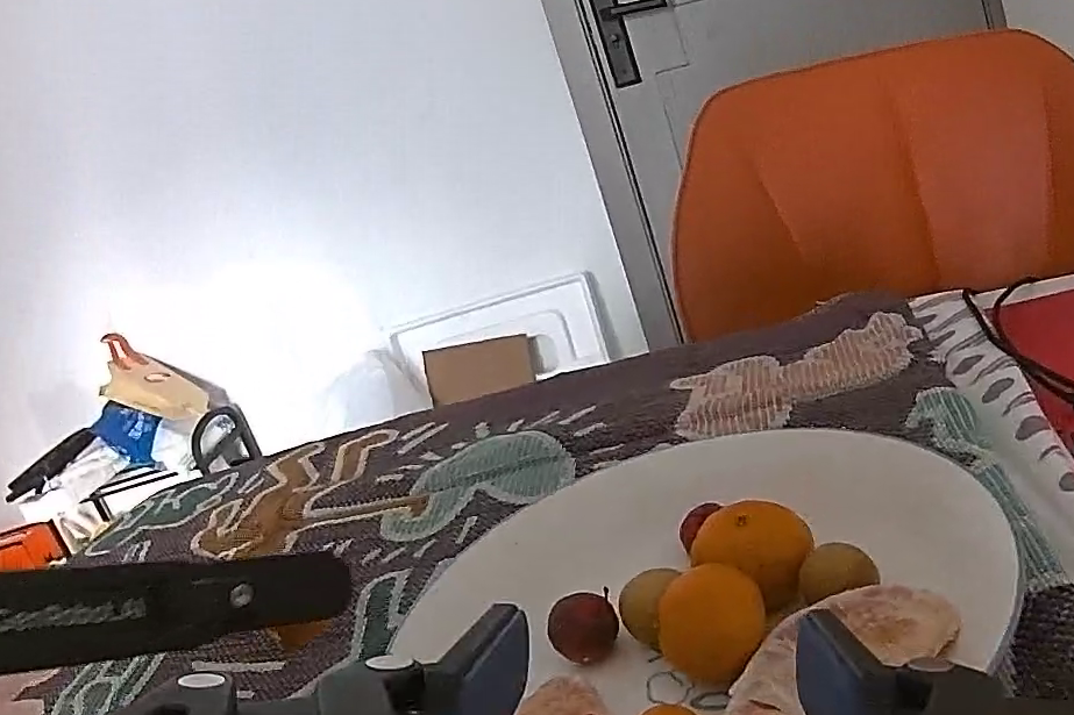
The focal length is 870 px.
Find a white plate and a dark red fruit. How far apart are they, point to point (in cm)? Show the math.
White plate: at (933, 498), depth ~ 28.1 cm
Dark red fruit: at (581, 624), depth ~ 29.0 cm
Difference across the image ~ 12.6 cm
Depth difference = 29.0 - 28.1 = 0.9 cm
Distance = sqrt(difference across the image**2 + depth difference**2) = sqrt(12.6**2 + 0.9**2) = 12.6 cm
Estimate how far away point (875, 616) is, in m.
0.249
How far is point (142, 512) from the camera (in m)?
0.609
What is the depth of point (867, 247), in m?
0.778
